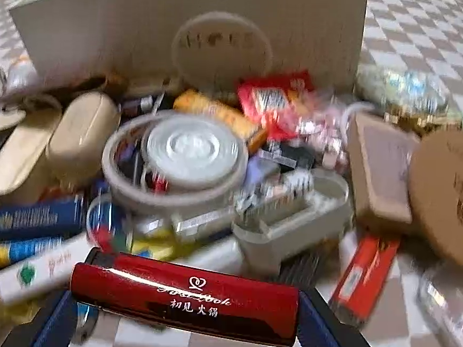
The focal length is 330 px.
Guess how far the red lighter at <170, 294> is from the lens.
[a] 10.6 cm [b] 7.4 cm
a
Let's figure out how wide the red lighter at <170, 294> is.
2.1 cm.
